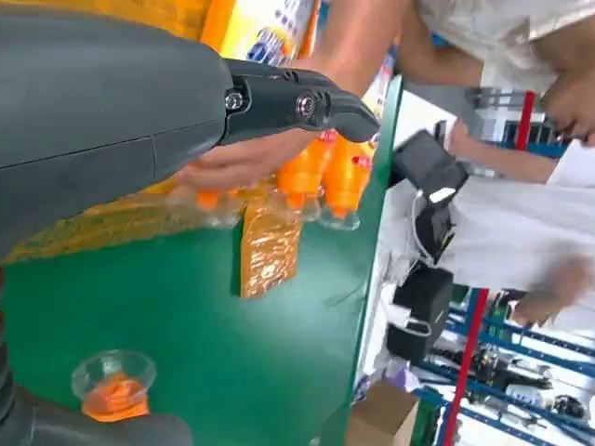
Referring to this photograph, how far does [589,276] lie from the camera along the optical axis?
0.972 metres

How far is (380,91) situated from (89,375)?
493 millimetres

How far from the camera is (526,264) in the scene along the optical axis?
3.470 ft

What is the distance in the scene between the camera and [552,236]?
1020mm

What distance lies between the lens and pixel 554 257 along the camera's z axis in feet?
3.367

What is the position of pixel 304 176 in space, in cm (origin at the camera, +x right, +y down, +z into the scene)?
(0.7, -5.2, 44.5)

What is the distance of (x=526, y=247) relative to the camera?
1.051 m

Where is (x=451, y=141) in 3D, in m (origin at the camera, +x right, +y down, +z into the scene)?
(0.428, -0.228, 1.138)

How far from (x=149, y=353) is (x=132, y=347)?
0.023 meters

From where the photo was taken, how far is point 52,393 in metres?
0.289

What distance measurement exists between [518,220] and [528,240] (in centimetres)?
5.5

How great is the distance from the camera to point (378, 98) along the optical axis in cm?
56.8

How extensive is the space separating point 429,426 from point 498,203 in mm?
1781

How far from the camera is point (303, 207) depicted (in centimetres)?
48.5

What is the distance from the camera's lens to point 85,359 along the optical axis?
30.7 centimetres

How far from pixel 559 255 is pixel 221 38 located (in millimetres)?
1011

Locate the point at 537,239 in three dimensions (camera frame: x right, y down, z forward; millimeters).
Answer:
(605, 41, 1035)

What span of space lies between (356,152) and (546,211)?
2.383ft
